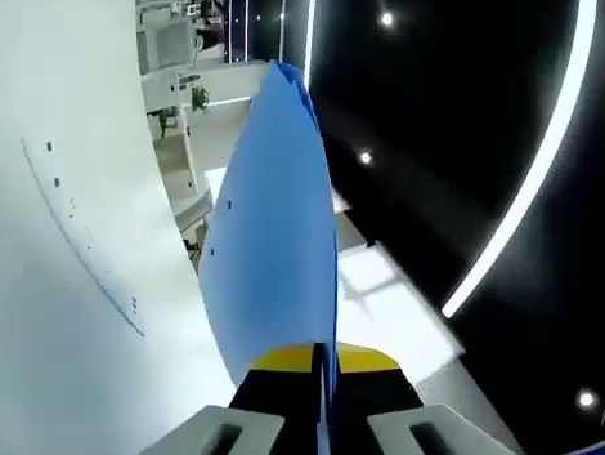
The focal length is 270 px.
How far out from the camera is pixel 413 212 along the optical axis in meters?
2.969

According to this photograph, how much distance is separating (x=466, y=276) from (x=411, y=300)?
857mm

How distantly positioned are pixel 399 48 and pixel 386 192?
1.775 metres

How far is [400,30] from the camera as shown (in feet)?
6.807

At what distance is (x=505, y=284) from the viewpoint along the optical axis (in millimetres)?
1980

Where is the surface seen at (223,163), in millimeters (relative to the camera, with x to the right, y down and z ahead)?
(-1419, -1122, 4602)

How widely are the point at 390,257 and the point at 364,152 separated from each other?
4.556 feet

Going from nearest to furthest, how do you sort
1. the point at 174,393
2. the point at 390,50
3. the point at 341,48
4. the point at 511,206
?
the point at 174,393, the point at 511,206, the point at 390,50, the point at 341,48

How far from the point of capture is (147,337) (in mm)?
305

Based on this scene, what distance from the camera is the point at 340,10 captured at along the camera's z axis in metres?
2.662

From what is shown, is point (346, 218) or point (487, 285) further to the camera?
point (346, 218)

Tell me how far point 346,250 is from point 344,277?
15.50 inches

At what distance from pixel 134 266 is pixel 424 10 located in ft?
9.147

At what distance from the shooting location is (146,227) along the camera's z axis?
48.1 centimetres

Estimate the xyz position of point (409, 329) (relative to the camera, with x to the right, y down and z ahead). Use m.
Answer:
(1.050, 1.029, 2.434)

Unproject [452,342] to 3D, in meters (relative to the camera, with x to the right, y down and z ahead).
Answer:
(1.489, 1.189, 2.285)

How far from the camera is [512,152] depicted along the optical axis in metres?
1.608

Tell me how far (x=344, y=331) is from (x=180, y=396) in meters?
2.329

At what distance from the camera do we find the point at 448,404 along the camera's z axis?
1.820 meters

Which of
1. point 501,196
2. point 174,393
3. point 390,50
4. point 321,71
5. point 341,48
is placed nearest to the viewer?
point 174,393

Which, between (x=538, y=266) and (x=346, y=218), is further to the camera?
(x=346, y=218)

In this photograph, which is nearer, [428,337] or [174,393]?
[174,393]

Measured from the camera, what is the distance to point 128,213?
0.381 meters
